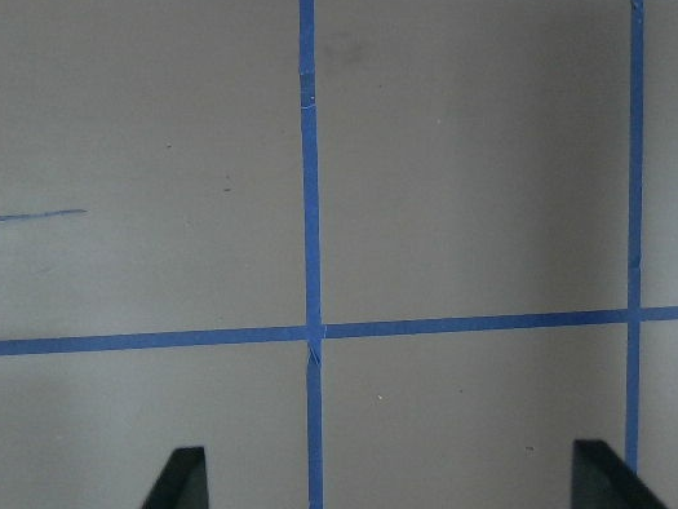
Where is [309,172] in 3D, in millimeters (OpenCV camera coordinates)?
(-20, -57, 412)

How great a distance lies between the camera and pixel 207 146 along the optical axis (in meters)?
0.40

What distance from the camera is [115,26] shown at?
1.273 ft

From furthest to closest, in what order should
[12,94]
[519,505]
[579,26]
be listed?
1. [519,505]
2. [579,26]
3. [12,94]

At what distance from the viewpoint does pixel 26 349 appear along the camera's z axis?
0.40m

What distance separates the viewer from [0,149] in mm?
388

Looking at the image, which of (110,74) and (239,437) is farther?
(239,437)

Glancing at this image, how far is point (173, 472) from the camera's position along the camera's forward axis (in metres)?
0.13

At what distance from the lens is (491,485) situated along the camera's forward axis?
0.45 meters

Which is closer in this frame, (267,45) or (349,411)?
(267,45)

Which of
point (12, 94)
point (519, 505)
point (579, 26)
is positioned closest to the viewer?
point (12, 94)

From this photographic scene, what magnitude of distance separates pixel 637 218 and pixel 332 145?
23.3 cm

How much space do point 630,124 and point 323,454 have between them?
32.7 centimetres

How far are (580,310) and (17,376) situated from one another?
0.40m

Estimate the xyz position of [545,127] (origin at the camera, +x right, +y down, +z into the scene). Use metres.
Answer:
(0.148, -0.091, 0.428)

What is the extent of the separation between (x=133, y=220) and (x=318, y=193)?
0.12 meters

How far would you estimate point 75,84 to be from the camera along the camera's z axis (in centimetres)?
38.9

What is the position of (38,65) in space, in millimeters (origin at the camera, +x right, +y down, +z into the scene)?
(-194, -122, 385)

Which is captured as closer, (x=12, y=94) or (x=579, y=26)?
(x=12, y=94)

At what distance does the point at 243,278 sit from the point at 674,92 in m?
0.34

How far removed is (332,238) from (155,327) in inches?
5.32

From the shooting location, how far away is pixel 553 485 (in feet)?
1.50

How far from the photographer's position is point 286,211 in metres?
0.41
